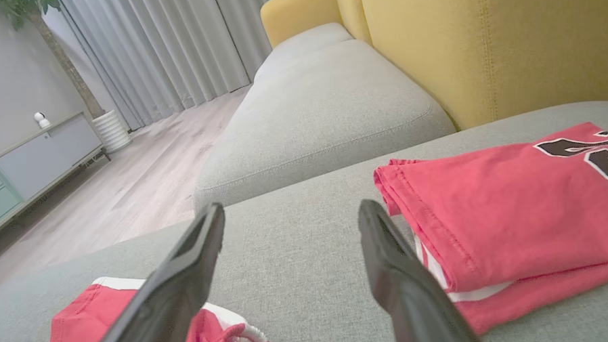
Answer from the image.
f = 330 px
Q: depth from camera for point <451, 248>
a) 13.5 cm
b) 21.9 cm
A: b
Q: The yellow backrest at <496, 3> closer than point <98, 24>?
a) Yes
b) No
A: a
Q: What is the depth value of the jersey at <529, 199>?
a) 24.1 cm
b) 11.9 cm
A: a
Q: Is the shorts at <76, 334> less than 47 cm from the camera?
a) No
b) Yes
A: b
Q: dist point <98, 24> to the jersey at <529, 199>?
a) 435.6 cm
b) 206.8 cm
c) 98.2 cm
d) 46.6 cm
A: a
